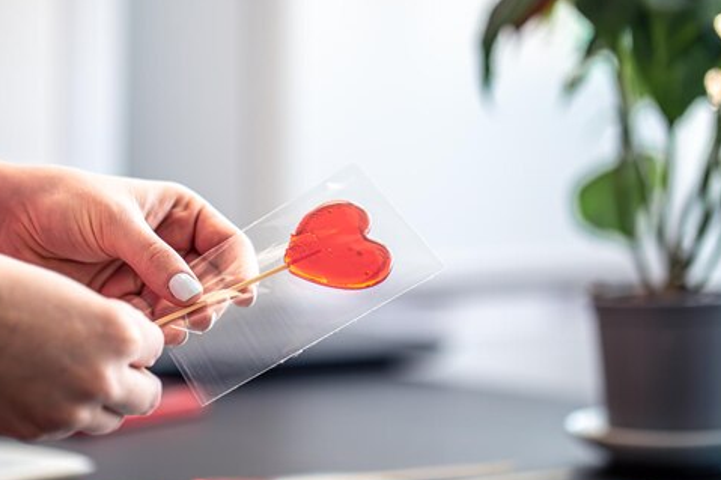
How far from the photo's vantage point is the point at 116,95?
322cm

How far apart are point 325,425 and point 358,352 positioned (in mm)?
502

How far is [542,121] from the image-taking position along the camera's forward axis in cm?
420

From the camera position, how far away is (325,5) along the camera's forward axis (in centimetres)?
359

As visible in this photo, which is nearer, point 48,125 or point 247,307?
point 247,307

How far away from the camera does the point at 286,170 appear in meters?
3.57

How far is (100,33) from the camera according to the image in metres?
3.13

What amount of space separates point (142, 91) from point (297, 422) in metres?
2.31

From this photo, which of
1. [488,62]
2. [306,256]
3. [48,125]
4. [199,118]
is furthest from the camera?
[199,118]

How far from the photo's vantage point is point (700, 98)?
130cm

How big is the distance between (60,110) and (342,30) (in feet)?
3.20

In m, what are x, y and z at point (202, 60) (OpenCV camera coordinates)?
(-0.48, -0.55, 3.65)

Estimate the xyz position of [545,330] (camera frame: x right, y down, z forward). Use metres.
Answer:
(0.66, 0.32, 4.29)

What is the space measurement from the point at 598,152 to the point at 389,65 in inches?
41.7

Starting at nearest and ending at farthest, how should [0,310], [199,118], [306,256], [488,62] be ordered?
[0,310]
[306,256]
[488,62]
[199,118]

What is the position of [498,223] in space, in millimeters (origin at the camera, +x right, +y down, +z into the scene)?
(463, -55, 4052)

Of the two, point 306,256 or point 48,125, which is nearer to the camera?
point 306,256

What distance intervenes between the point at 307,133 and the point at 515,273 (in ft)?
3.26

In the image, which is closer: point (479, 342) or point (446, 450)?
point (446, 450)

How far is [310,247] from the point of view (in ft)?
3.04

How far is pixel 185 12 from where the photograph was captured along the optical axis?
3701 mm

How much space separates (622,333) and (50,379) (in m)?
0.83

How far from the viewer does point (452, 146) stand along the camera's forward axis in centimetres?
391
